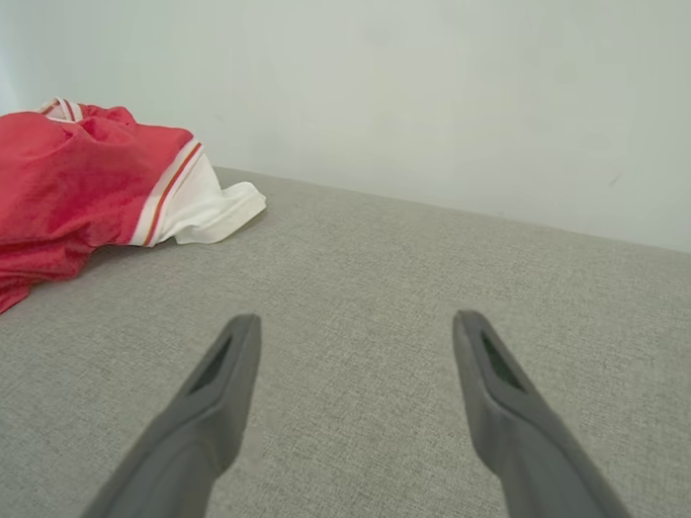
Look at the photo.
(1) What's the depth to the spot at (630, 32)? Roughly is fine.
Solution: ~468 mm
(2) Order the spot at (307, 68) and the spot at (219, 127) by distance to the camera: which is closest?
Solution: The spot at (307, 68)
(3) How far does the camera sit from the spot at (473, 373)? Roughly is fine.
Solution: ~90 mm
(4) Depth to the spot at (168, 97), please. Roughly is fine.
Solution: ~853 mm
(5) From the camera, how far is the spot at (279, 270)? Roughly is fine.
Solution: ~354 mm
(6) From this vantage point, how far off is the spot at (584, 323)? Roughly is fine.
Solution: ~277 mm
